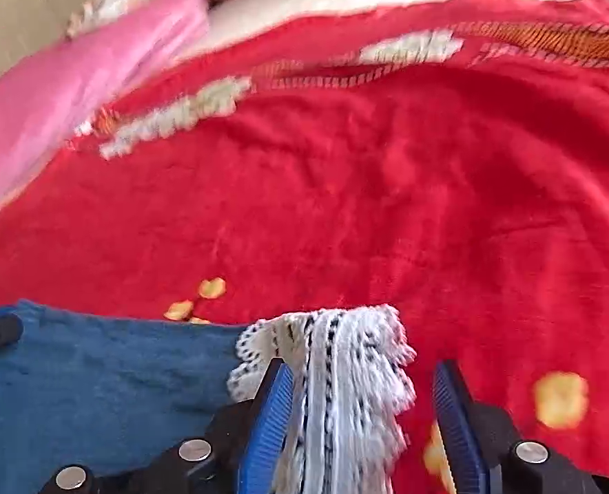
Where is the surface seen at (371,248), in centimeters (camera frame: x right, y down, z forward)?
(3.2, 0.1, 19.9)

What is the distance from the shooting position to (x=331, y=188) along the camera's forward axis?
24.9 cm

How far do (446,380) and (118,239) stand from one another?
0.892ft

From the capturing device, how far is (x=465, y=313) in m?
0.144

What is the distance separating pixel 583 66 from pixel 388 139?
16.1 centimetres

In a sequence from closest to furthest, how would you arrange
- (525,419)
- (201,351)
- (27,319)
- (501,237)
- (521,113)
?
(525,419) → (501,237) → (201,351) → (521,113) → (27,319)

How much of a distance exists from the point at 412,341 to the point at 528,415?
1.96 inches

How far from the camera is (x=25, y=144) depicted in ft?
2.260

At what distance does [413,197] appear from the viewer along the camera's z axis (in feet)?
0.699

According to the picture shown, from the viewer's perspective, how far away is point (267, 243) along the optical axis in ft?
0.770

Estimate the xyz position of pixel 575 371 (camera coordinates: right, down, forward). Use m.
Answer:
(0.087, 0.040, 0.113)

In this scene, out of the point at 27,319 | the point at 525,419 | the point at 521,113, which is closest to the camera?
the point at 525,419

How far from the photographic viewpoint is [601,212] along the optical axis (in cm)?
14.2

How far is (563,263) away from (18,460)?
0.911 feet

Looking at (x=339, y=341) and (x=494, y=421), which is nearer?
(x=494, y=421)

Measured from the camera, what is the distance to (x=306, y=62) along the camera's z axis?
41.6 centimetres

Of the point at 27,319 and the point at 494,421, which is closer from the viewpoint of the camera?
the point at 494,421

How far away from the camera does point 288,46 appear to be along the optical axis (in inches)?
19.53

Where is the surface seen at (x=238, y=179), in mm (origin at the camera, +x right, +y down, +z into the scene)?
(-47, -47, 291)

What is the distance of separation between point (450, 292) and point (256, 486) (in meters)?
0.108

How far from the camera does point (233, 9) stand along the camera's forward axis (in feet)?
3.563

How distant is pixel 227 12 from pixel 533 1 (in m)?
0.949
